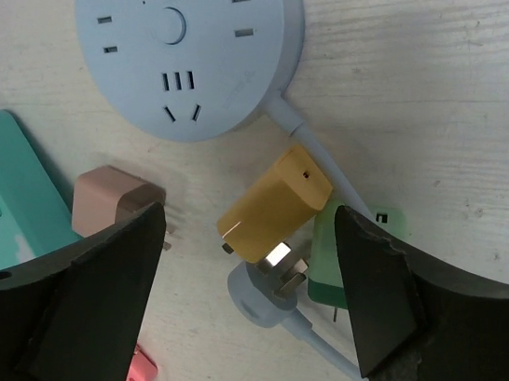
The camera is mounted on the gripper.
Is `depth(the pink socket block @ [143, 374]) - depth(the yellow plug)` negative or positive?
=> positive
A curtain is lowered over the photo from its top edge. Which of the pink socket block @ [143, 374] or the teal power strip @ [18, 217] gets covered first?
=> the teal power strip
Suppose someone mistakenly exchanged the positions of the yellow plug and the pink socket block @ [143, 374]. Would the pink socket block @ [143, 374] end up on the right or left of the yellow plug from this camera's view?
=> right
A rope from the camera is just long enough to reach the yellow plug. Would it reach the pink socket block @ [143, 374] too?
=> no
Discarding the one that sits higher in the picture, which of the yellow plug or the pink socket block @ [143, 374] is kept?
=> the pink socket block
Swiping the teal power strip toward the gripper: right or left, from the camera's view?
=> right
